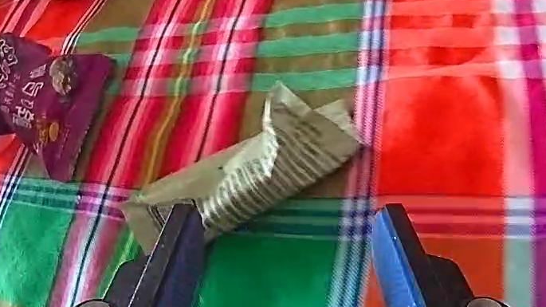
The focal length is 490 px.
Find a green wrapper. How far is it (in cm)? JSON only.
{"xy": [256, 163], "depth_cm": 15.4}
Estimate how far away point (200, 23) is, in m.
0.220
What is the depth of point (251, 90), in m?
0.190
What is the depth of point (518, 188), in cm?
13.7
